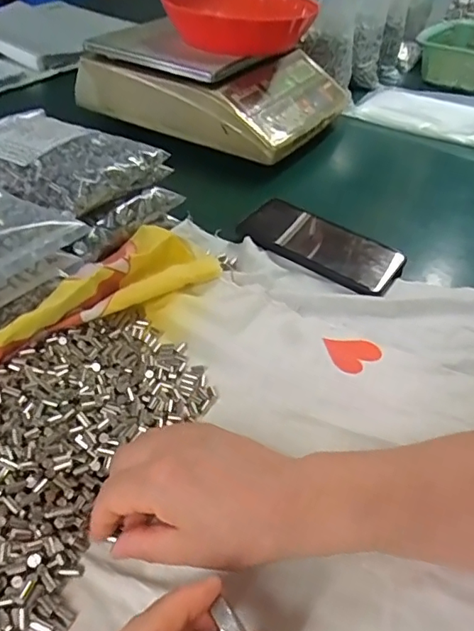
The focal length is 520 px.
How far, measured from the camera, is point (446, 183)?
686 millimetres

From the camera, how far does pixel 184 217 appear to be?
0.54 meters

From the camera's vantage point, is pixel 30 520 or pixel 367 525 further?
pixel 30 520

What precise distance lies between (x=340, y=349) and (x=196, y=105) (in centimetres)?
38.9

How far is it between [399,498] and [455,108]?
769 mm

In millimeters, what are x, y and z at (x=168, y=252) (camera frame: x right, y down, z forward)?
(-62, -57, 471)

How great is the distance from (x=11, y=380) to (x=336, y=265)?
0.31m

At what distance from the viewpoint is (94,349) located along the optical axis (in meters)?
0.40

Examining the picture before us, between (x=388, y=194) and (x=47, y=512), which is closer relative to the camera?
(x=47, y=512)

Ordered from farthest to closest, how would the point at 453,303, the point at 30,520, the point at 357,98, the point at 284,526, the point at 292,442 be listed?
the point at 357,98, the point at 453,303, the point at 292,442, the point at 30,520, the point at 284,526

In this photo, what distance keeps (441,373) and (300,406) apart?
121 millimetres

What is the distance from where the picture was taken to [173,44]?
709 millimetres

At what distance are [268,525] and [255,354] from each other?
0.18 meters

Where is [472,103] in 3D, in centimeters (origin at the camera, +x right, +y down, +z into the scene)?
(39.2, -35.3, 86.5)

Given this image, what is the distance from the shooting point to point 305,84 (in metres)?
0.75

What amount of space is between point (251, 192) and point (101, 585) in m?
0.51

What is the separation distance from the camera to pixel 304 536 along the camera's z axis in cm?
25.7

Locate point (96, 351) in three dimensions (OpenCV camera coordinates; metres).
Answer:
(-0.108, 0.028, 0.399)

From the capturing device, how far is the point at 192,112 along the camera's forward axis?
0.66 metres

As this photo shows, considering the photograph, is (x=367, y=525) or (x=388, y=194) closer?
(x=367, y=525)

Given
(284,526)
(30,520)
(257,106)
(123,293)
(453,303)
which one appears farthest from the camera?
(257,106)

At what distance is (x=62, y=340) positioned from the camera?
39.4 centimetres

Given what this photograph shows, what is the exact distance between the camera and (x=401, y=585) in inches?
11.32
